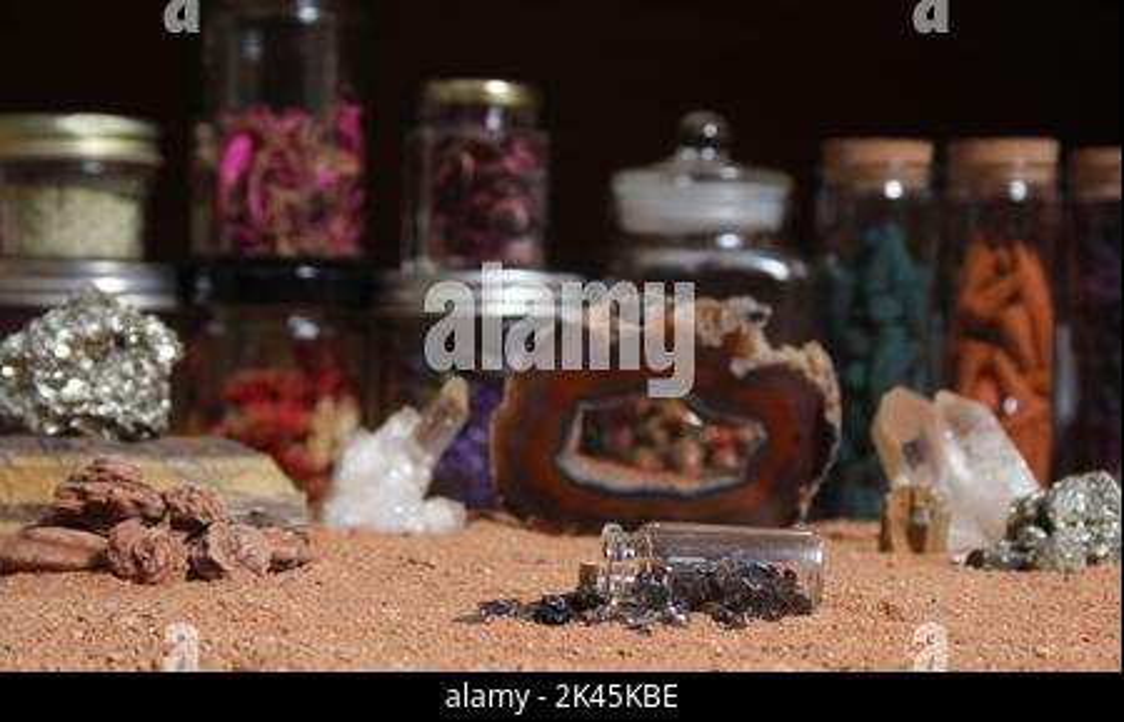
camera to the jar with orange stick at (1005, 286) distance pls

1.039 m

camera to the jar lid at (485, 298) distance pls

1.039 m

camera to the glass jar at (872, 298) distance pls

1.047 m

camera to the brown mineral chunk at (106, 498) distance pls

0.884 m

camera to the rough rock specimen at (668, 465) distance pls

1.002 m

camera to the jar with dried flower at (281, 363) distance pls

1.038 m

